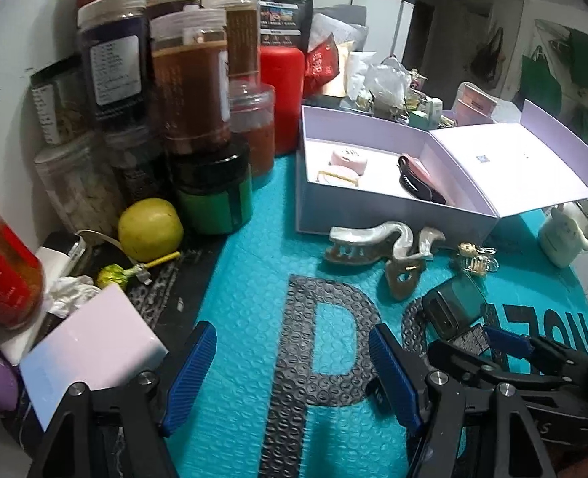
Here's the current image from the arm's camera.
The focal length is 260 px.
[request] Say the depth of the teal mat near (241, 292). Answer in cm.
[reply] The teal mat near (241, 292) sits about 19.8 cm away.
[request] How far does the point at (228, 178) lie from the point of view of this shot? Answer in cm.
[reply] I'd estimate 20.5 cm.
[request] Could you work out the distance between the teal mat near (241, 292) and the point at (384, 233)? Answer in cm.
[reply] 12.9 cm
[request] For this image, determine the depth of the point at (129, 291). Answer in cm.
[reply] I'd estimate 18.7 cm.
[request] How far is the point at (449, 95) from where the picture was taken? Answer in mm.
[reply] 2250 mm, roughly.
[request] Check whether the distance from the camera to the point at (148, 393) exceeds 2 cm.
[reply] Yes.
